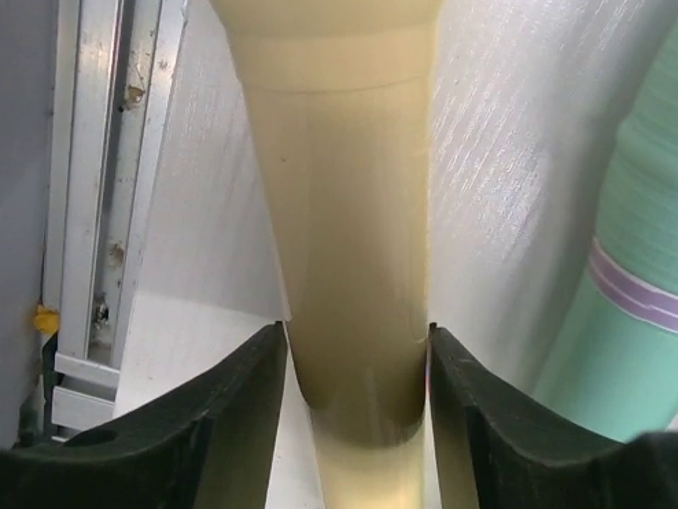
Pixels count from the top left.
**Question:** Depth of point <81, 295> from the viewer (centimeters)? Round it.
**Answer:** 19 centimeters

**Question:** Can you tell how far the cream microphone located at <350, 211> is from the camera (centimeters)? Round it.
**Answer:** 10 centimeters

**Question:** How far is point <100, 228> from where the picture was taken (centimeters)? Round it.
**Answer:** 17 centimeters

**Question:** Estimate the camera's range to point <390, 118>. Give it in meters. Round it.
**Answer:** 0.10 meters

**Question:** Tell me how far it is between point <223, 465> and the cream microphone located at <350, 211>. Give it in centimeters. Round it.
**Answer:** 5 centimeters

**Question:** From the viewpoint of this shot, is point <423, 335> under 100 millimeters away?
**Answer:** no

